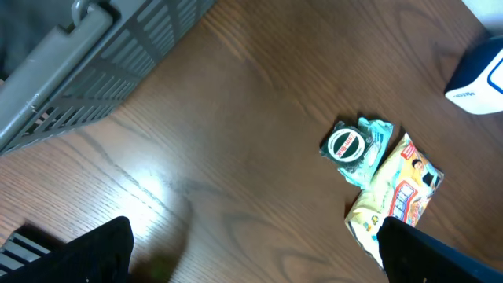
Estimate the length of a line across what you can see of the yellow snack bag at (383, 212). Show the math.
Actual size ≈ 18.6 cm
Opposite edges: (360, 244), (425, 159)
Size in pixels = √((425 - 360)² + (244 - 159)²) = 107 px
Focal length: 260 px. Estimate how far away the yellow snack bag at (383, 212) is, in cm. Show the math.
Distance from the camera = focal length · actual size / size in pixels = 260 · 18.6 / 107 = 45.2 cm
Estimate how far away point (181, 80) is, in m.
0.391
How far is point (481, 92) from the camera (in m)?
0.416
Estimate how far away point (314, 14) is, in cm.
41.7
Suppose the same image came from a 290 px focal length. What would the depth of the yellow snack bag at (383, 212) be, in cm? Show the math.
Distance from the camera = focal length · actual size / size in pixels = 290 · 18.6 / 107 = 50.4 cm
